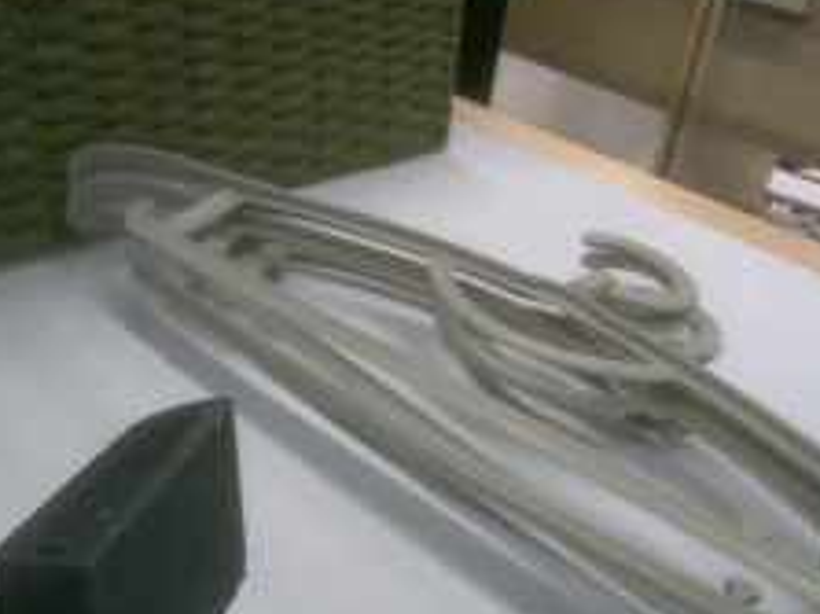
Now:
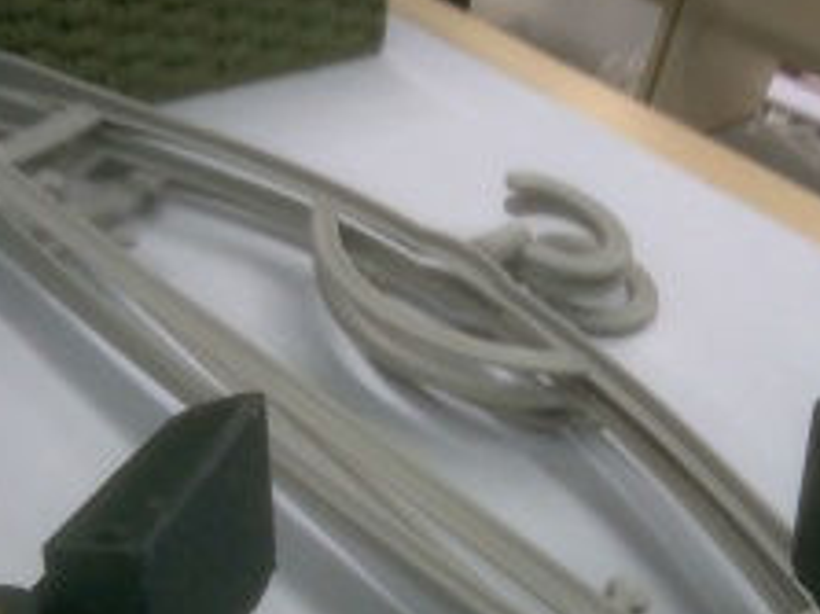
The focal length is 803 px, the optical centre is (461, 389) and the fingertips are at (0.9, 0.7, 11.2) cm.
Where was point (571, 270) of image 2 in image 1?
[650, 306]
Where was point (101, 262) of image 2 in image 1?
[263, 310]
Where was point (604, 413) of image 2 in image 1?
[694, 417]
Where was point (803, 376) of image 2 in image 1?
out of view
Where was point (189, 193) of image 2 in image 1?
[309, 263]
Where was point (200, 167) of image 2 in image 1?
[326, 237]
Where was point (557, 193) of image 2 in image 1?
[627, 248]
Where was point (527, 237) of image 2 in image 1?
[611, 280]
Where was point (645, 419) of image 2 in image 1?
[739, 415]
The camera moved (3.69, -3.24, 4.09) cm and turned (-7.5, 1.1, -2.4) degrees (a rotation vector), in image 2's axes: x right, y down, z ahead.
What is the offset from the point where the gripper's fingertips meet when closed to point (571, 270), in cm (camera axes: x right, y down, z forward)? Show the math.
Same point in image 1: (650, 306)
Lens distortion: small
Corrected for the turn = (650, 306) rotated by (7.5, -1.1, 2.4) degrees = (643, 206)
Shift in x = 643 - 571 = 72 px
Pixels from centre = 643 - 461 = 182 px
Depth = (focal length · move right - pixels from centre · move ahead) / shift = (803 · 3.69 - 182 · 4.09) / 72 = (2963.07 - 744.38) / 72 = 2218.69 / 72 = 30.8 cm
Right of the camera = (x - centre x) · depth / focal length = (571 - 461) · 30.8 / 803 = 4.2 cm
Down from the camera = (y - centre y) · depth / focal length = (270 - 389) · 30.8 / 803 = -4.6 cm
Offset = (right, down, depth) - fingertips = (4.2, -4.6, 30.8) - (0.9, 0.7, 11.2) = (3.3, -5.3, 19.6) cm
Would the fingertips close on that exact spot? no
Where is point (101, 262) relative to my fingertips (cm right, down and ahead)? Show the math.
Same point in image 1: (263, 310)
Lens distortion: small
Corrected for the turn = (263, 310) rotated by (7.5, -1.1, 2.4) degrees = (248, 192)
Shift in x = 248 - 101 = 147 px
Pixels from centre = 248 - 461 = -213 px
Depth = (focal length · move right - pixels from centre · move ahead) / shift = (803 · 3.69 - (-213) · 4.09) / 147 = (2963.07 - (-871.17)) / 147 = 3834.24 / 147 = 26.1 cm
Right of the camera = (x - centre x) · depth / focal length = (101 - 461) · 26.1 / 803 = -11.7 cm
Down from the camera = (y - centre y) · depth / focal length = (262 - 389) · 26.1 / 803 = -4.1 cm
Offset = (right, down, depth) - fingertips = (-11.7, -4.1, 26.1) - (0.9, 0.7, 11.2) = (-12.6, -4.8, 14.9) cm
Would the fingertips close on that exact spot? no
